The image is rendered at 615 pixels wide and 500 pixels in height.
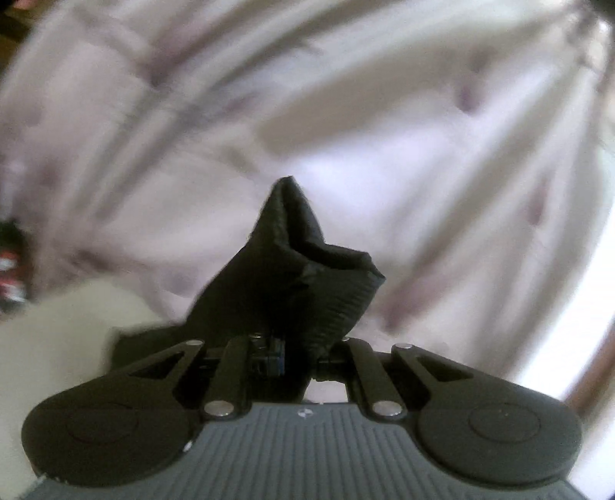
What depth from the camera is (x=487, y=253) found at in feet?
1.61

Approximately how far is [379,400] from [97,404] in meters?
0.07

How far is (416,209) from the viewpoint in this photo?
0.50 meters

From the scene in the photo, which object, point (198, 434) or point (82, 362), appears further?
point (82, 362)

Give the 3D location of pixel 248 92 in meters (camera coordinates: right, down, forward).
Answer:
(-0.080, -0.241, 0.369)

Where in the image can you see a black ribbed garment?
(291, 277)

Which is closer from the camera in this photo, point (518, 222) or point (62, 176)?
point (62, 176)

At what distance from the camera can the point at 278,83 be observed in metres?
0.36

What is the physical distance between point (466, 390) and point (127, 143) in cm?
49.8

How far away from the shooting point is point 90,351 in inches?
11.63

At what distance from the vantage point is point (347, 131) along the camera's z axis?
1.479ft

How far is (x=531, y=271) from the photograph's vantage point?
0.54m

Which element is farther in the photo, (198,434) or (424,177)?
(424,177)

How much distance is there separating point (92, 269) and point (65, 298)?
13.5cm

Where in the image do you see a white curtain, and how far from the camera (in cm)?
(384,115), 44.9 cm

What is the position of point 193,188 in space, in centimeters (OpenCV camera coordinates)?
(-16.9, -10.5, 41.5)

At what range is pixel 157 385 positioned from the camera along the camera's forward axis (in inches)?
2.54

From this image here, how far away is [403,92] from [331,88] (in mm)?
146

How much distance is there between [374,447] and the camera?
0.05 metres
